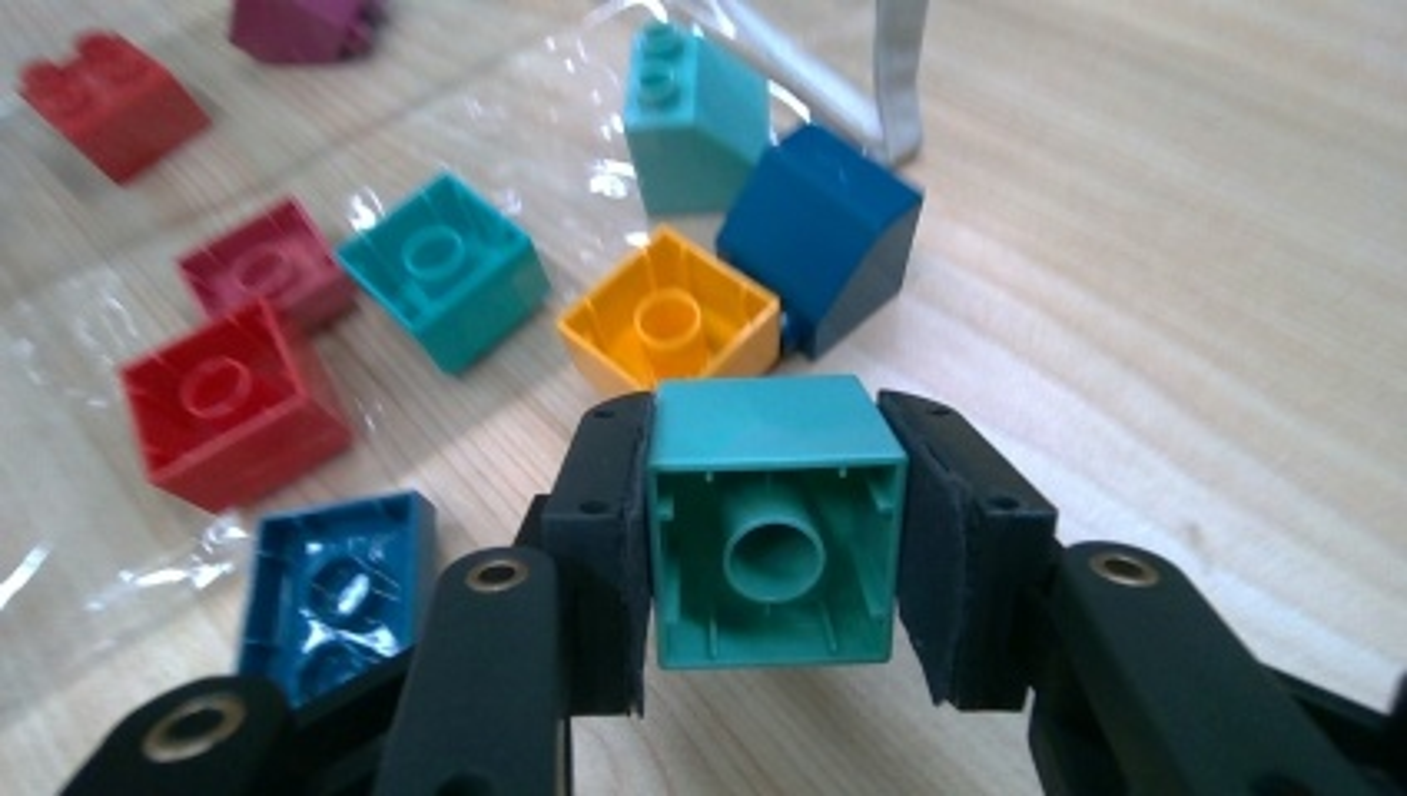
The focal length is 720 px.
Question: What's the distance from my viewpoint to the small teal hollow plastic brick at pixel column 446, row 263 in inches? Reply in plain English.
Answer: From where the picture was taken, the small teal hollow plastic brick at pixel column 446, row 263 is about 6.3in away.

Question: How wide do my fingers need to spread to hold the small teal hollow plastic brick at pixel column 446, row 263 in inches? Reply in plain English.
Answer: The small teal hollow plastic brick at pixel column 446, row 263 measures 1.4in across.

